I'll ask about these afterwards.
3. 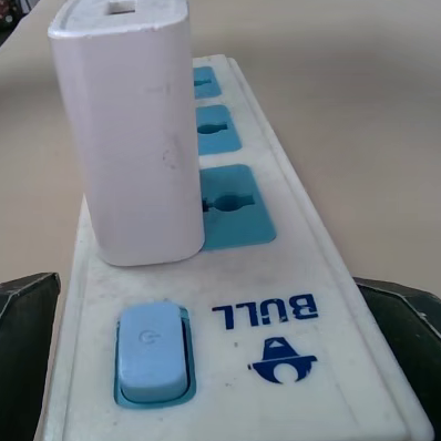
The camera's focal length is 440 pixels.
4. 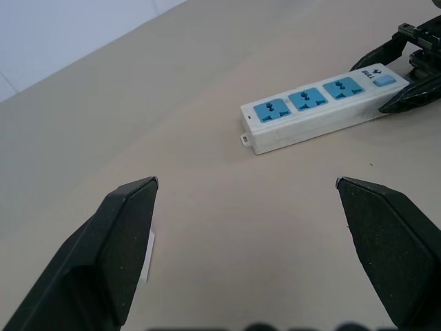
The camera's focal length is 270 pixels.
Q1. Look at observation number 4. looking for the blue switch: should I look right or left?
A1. right

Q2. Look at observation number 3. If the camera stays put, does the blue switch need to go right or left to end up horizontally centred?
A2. right

